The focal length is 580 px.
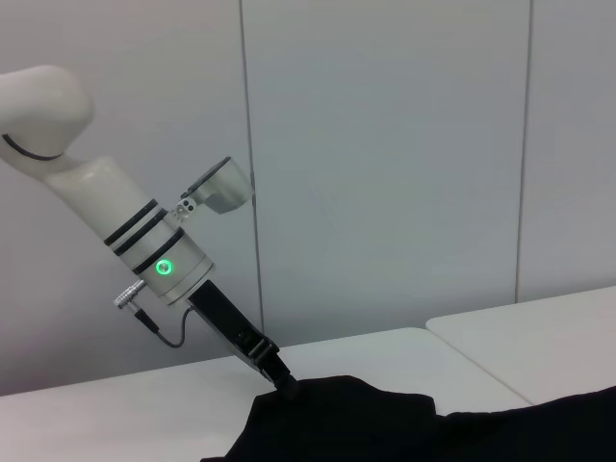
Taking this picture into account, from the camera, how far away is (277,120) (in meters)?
0.759

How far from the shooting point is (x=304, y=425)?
52.8 centimetres

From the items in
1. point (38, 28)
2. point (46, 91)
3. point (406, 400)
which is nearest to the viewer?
point (46, 91)

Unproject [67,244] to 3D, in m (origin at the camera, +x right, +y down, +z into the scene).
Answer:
(-0.310, 0.015, 0.741)

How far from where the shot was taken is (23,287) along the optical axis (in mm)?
741

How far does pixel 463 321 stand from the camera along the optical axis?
0.823m

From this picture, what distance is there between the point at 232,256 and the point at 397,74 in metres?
0.329

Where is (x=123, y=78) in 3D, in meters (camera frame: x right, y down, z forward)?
(-0.228, -0.186, 0.707)

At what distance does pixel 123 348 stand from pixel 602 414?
1.895ft

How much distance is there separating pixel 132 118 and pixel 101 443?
0.376m

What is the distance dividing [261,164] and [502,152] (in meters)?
0.348

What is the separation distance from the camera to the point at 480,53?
2.604ft

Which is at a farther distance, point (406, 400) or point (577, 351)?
point (577, 351)

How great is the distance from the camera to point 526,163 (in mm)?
853

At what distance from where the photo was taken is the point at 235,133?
75.2 cm

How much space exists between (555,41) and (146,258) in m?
0.641

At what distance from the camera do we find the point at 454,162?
82.8 centimetres

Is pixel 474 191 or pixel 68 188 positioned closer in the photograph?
pixel 68 188

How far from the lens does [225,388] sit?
26.14 inches

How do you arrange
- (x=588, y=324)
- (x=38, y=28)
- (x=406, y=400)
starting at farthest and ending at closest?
1. (x=588, y=324)
2. (x=38, y=28)
3. (x=406, y=400)

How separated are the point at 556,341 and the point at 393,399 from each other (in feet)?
0.991

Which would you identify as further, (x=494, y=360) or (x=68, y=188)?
(x=494, y=360)

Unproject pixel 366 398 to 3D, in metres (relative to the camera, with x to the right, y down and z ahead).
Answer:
(0.050, 0.157, 0.553)
